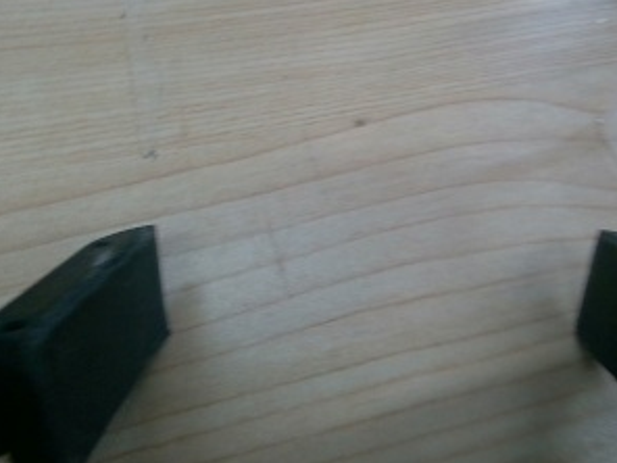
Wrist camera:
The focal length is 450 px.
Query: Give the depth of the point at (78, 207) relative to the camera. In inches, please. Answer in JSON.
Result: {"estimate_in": 4.5}
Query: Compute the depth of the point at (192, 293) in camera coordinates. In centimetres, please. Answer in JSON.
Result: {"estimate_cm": 10.4}
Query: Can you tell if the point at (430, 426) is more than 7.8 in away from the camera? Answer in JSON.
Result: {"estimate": false}
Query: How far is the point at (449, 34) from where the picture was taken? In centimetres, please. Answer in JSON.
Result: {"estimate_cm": 13.5}
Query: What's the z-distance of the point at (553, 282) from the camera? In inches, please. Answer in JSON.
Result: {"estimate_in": 3.9}
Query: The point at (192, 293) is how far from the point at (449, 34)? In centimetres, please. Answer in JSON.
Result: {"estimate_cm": 10.5}
